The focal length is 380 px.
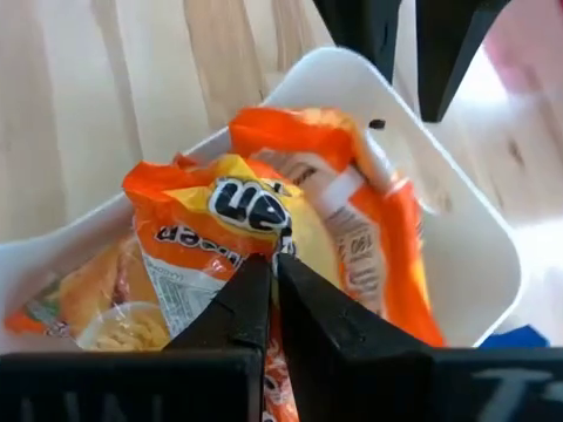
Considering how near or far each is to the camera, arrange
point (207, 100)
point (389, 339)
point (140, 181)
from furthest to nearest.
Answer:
1. point (207, 100)
2. point (140, 181)
3. point (389, 339)

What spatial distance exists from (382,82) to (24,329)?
182mm

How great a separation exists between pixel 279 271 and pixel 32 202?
16.6 centimetres

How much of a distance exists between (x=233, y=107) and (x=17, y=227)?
0.464 ft

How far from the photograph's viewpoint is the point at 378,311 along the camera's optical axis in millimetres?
117

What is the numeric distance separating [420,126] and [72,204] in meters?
0.180

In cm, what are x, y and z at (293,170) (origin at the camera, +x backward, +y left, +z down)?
(-12.2, -0.4, -1.3)

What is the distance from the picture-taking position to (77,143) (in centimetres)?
20.5

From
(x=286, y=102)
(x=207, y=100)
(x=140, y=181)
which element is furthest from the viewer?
(x=207, y=100)

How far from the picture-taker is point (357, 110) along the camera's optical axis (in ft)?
0.633

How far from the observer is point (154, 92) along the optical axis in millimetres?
226

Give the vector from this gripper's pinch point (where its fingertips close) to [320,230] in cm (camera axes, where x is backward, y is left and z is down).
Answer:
(-0.9, -1.2, -1.2)

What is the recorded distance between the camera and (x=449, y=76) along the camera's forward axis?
19.7 cm

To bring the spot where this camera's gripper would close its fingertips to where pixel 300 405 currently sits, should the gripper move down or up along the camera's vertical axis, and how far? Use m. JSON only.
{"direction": "down", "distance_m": 0.024}

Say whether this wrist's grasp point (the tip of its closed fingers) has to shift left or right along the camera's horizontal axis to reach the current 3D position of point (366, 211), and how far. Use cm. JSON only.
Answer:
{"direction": "right", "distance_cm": 2.7}

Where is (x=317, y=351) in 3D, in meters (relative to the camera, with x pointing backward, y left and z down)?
(-0.070, -0.006, 0.025)

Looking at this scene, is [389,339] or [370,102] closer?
[389,339]

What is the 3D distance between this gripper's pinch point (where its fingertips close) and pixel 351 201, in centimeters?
3.3

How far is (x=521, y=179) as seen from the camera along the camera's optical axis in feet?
0.935

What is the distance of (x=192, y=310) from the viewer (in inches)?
4.30

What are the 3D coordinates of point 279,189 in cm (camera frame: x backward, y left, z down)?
(-11.3, 0.1, -0.6)

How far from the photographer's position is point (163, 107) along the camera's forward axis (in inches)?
8.87

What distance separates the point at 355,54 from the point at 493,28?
208 millimetres

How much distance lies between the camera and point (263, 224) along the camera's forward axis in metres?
0.103

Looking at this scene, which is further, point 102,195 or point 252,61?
point 252,61

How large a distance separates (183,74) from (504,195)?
0.760 ft

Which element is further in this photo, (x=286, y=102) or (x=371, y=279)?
(x=286, y=102)
